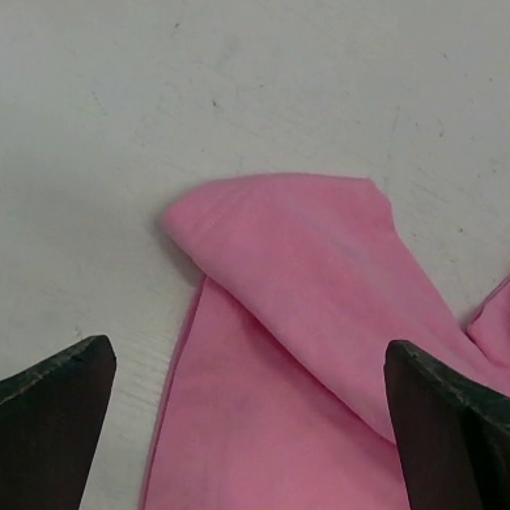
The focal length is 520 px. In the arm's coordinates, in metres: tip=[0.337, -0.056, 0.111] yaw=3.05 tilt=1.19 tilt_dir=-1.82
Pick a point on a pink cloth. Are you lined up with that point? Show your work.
Pink cloth: pixel (272, 502)
Where the gripper would land if it went straight down: (179, 381)
Gap right in the picture ≈ 0.047 m
Gap up in the picture ≈ -0.054 m
Picture right, in the arm's axes = (cos(yaw), sin(yaw)) = (cos(3.05), sin(3.05)) = (-0.996, 0.091)
Picture up, in the arm's axes = (-sin(yaw), cos(yaw)) = (-0.091, -0.996)
Move = gap right * picture right + gap up * picture up = 0.047 * (-0.996, 0.091) + (-0.054) * (-0.091, -0.996) = (-0.042, 0.058) m
New position = tip + move = (0.337, -0.056) + (-0.042, 0.058) = (0.295, 0.002) m
Length of the move = sqrt((-0.042)^2 + 0.058^2) = 0.072 m
Lined up (within 0.02 m)? 0.072 >= 0.02, so no
